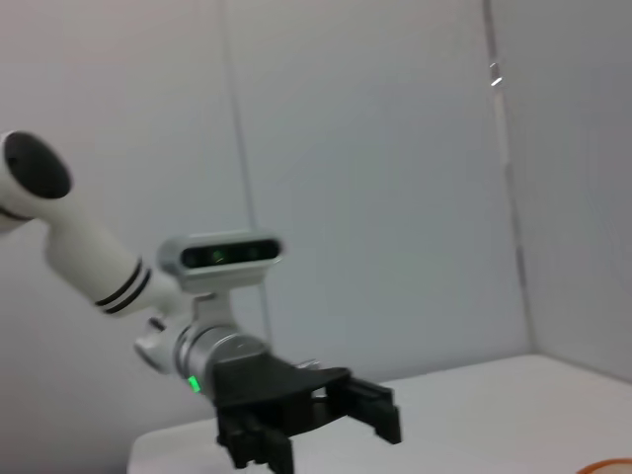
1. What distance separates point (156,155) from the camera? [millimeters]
841 mm.
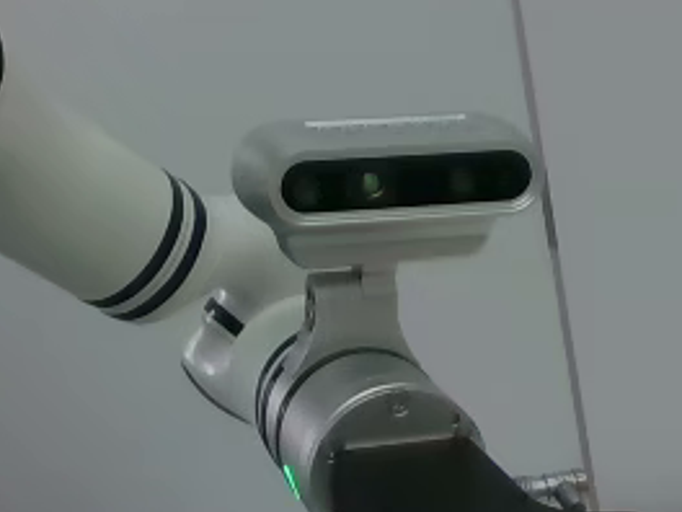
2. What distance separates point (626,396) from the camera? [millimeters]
878 mm.
